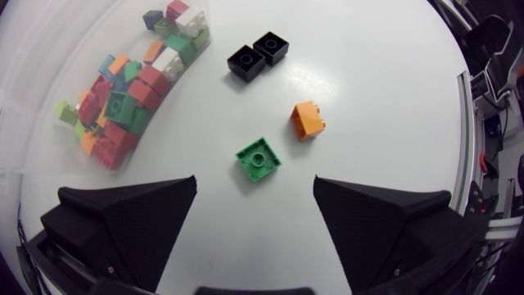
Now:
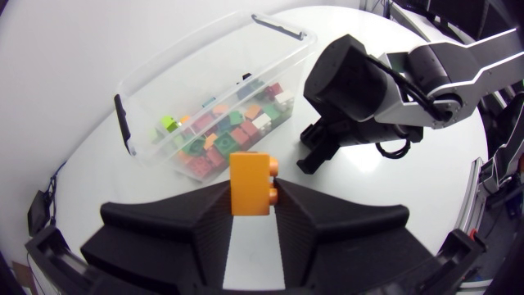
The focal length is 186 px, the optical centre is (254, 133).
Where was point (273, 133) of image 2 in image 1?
[190, 71]
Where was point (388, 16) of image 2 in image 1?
out of view
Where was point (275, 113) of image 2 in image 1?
[182, 42]
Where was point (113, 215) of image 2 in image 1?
on the gripper
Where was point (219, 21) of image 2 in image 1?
out of view
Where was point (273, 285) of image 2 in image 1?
[256, 289]
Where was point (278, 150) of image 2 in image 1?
[202, 93]
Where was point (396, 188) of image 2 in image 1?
[389, 111]
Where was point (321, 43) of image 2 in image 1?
out of view
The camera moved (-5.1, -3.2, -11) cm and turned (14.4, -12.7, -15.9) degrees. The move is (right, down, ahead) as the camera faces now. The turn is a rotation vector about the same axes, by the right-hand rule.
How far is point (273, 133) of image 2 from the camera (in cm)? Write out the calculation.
Same point in image 1: (190, 71)
Lens distortion: too large to triangulate
Estimated depth ≈ 35.9 cm
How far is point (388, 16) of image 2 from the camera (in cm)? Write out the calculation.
Same point in image 1: out of view, so can't triangulate
Estimated depth ≈ 92.1 cm
